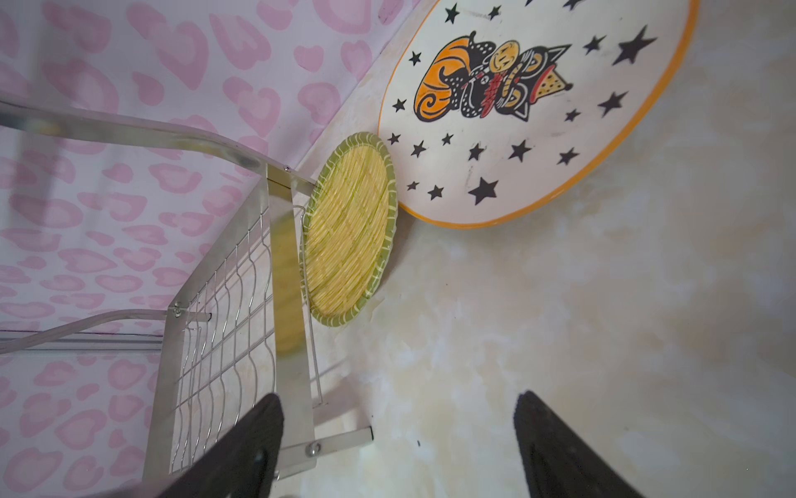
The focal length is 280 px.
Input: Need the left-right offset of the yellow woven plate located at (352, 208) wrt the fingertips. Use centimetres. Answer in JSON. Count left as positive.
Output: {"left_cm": 4.7}
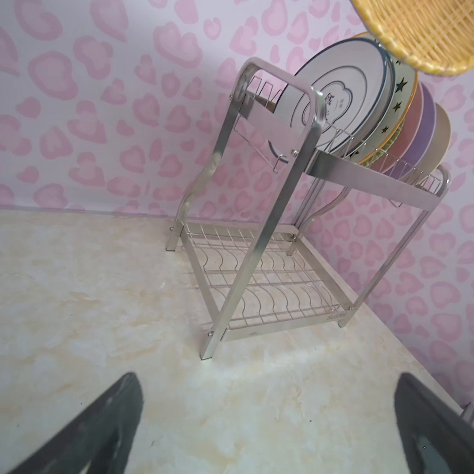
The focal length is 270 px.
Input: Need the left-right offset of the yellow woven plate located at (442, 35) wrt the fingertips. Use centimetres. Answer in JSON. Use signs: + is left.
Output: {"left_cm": -12.8}
